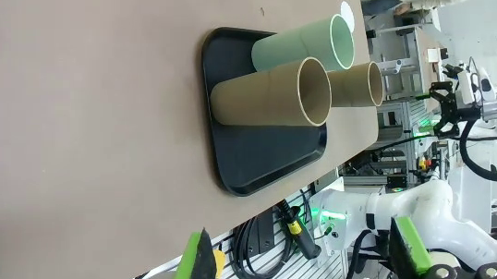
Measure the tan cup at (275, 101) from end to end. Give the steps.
Actual size ≈ 16.8 cm
Edge pixels: (215, 118), (330, 87)
Size in the image = √((330 - 215)² + (118 - 87)²) = 119 px
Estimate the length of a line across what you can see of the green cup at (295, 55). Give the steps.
Actual size ≈ 17.1 cm
Edge pixels: (255, 69), (352, 38)
Size in the image = √((352 - 255)² + (69 - 38)²) = 102 px
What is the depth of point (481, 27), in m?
4.66
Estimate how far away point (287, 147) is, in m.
0.64
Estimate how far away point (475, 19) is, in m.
4.71
